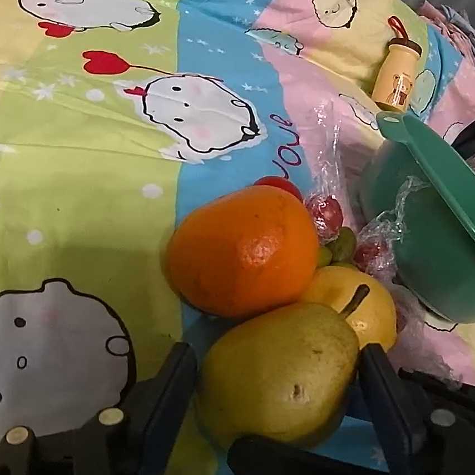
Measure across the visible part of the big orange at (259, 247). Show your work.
True size ≈ 6.5 cm
Edges: (169, 279), (314, 228)
Apparent size = √((314 − 169)² + (279 − 228)²) = 154 px
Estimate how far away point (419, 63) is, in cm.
57.5
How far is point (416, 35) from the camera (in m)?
0.54
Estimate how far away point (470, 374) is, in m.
0.25
